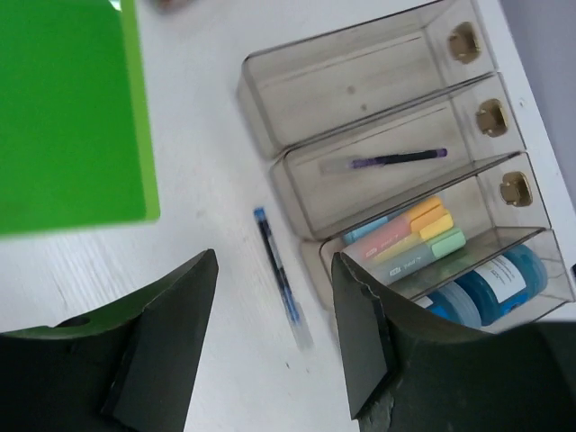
The horizontal direction the purple pen at x=396, y=159 must move in the image to reach the blue roll at x=491, y=284 is right.
In this shot, the vertical image direction of the blue roll at x=491, y=284 with respect to the purple pen at x=396, y=159 is down.
